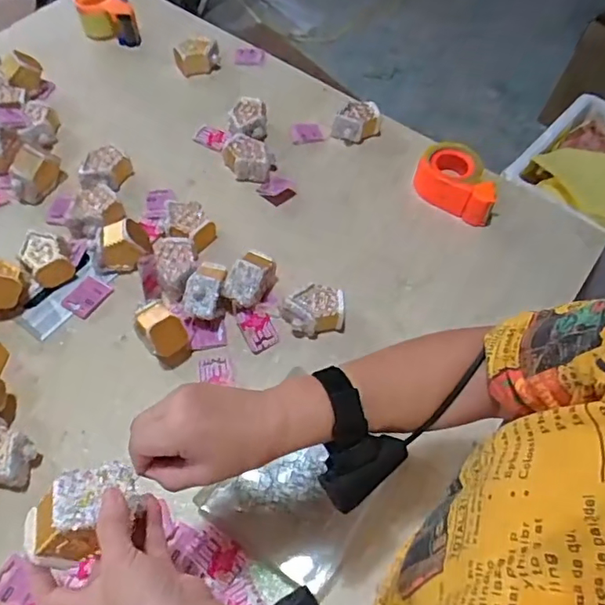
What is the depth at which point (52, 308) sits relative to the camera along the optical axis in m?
0.750

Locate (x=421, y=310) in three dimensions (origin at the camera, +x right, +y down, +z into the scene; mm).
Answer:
(178, 12, 798)

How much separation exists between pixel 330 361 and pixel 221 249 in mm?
257

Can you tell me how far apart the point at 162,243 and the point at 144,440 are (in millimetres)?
448

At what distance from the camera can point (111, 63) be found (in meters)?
1.052

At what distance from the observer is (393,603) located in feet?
1.305

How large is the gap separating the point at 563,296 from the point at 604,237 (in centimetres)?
13.9

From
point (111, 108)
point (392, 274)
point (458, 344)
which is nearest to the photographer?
point (458, 344)

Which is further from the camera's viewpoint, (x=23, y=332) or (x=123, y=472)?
(x=23, y=332)

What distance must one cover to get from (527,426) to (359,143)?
2.363 ft

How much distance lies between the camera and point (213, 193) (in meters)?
0.877

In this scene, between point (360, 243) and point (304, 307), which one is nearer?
point (304, 307)

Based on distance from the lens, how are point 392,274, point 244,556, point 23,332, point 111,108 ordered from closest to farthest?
point 244,556 → point 23,332 → point 392,274 → point 111,108

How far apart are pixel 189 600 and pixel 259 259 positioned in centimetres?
47.5

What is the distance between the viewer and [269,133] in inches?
37.18

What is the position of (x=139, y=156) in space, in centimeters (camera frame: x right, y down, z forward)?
(-27.6, -24.8, 90.3)

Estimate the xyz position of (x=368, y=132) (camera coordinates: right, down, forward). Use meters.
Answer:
(0.117, -0.302, 0.944)

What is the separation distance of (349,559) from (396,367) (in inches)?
11.57

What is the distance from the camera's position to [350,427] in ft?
1.338

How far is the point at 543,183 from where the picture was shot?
955mm

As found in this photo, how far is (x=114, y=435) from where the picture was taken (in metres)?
0.662

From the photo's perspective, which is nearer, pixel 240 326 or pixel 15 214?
pixel 240 326

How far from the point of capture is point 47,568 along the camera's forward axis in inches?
15.72
